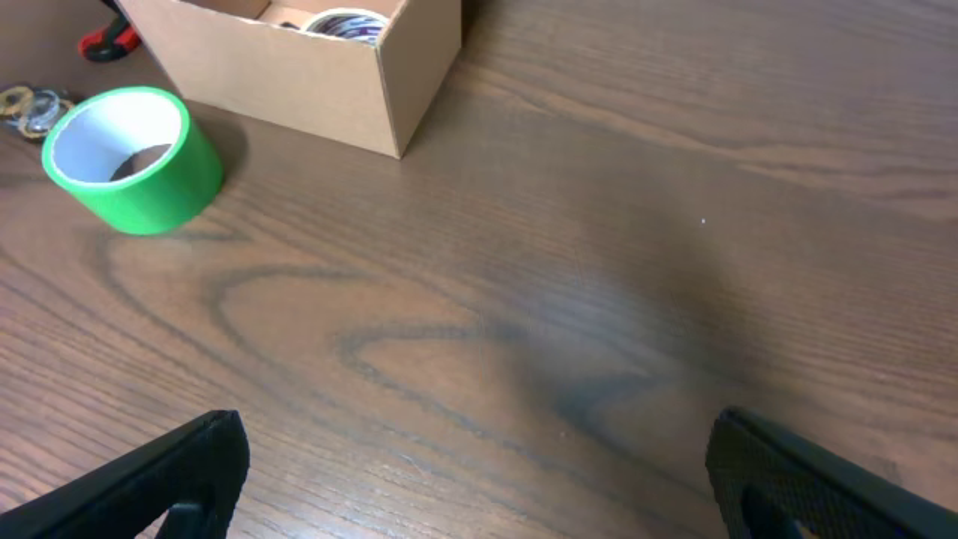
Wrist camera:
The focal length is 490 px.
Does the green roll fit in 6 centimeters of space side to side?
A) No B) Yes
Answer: A
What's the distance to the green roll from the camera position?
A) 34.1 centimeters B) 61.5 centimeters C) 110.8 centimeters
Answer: A
